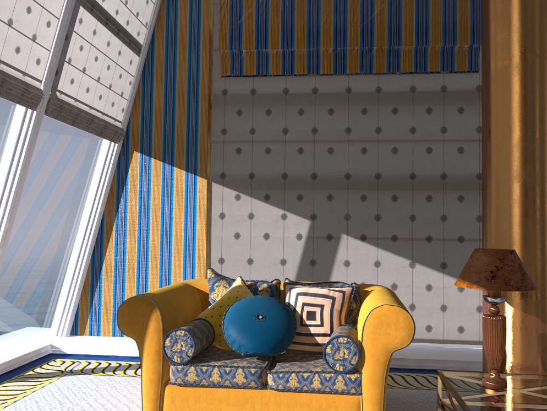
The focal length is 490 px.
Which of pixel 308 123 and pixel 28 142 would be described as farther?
pixel 308 123

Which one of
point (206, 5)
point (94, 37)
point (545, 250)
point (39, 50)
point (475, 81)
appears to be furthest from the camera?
point (206, 5)

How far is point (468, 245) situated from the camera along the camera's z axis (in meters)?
4.86

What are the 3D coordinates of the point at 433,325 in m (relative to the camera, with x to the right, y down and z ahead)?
(1.62, 1.21, 4.87)

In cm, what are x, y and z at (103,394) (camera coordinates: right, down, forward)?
(-127, 141, 366)

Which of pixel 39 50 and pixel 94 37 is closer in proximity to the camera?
pixel 39 50

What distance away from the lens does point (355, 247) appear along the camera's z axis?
500cm

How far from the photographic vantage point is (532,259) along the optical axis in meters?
3.08

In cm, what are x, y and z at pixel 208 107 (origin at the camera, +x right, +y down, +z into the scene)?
(-70, -105, 526)

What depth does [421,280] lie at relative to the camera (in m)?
4.91

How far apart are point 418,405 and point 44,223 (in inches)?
1077

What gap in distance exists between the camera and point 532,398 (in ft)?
30.7

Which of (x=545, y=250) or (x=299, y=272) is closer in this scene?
(x=545, y=250)

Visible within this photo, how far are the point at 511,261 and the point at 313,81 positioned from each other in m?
3.09

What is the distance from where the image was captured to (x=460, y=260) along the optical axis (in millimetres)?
4866

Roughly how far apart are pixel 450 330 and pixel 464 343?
0.75 ft

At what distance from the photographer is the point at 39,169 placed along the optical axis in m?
26.9

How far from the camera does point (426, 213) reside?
4932 mm

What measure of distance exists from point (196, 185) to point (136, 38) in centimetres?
163

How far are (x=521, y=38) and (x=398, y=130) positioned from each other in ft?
6.23

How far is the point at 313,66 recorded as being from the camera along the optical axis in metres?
5.09

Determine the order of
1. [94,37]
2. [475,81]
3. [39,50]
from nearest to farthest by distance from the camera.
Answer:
[39,50]
[94,37]
[475,81]

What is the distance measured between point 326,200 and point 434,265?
128cm
